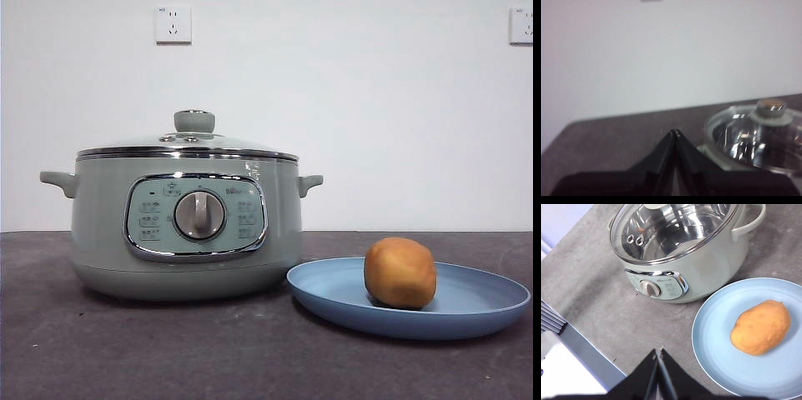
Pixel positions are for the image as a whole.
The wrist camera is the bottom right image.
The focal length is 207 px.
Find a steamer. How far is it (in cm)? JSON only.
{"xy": [710, 264], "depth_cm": 32.8}
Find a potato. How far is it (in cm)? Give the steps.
Location: (760, 327)
Edge pixels: (734, 345), (787, 310)
Size in pixels = sqrt((787 - 734)**2 + (345 - 310)**2) = 64 px
Real size ~ 8.9 cm
Depth = focal length * real size / size in pixels = 207 * 8.9 / 64 = 28.8 cm
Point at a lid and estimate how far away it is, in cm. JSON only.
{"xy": [659, 236], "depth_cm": 47.4}
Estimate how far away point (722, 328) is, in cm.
36.2
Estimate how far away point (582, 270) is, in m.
0.629
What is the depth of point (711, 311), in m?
0.378
